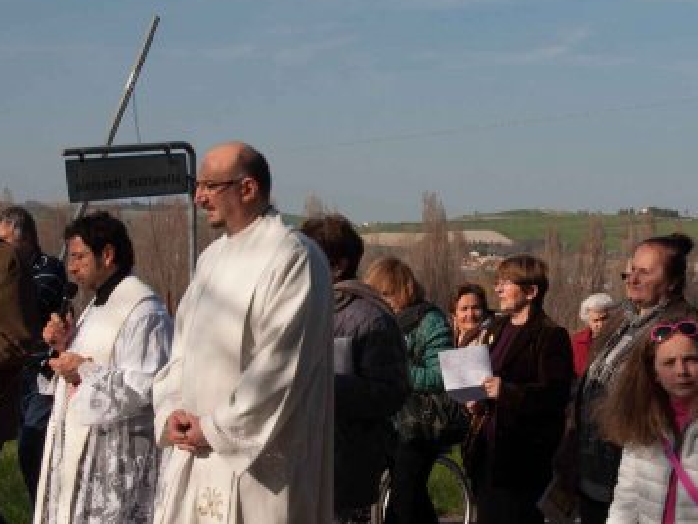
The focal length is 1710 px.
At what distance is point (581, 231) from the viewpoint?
57.2m

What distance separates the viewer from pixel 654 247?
22.8ft

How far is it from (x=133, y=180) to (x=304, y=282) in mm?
5252

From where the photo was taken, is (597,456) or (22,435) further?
(22,435)

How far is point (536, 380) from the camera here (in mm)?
8162

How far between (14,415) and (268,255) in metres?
2.41

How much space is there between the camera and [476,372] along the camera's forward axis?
26.1 feet

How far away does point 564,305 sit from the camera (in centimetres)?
4930

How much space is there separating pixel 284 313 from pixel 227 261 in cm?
33

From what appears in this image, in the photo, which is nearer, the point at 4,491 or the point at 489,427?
the point at 489,427

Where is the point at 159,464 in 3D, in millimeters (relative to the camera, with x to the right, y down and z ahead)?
(-735, 785, 6629)

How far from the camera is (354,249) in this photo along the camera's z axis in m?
7.05

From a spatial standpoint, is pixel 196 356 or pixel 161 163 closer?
pixel 196 356

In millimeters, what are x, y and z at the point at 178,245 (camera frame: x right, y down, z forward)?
(-4407, -426, 44561)

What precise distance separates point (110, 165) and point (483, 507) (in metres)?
3.71

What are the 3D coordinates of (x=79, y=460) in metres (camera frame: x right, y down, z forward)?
(-1.04, 0.76, 6.58)

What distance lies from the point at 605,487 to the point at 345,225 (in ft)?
5.05

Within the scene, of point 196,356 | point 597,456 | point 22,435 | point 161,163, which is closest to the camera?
point 196,356

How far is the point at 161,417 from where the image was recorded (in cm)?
584

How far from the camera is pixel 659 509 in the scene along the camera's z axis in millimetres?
5479

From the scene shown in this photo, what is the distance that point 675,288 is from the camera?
6897 millimetres

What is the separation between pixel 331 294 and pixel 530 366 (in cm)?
263

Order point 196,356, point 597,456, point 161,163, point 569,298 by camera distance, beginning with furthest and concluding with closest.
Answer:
point 569,298, point 161,163, point 597,456, point 196,356
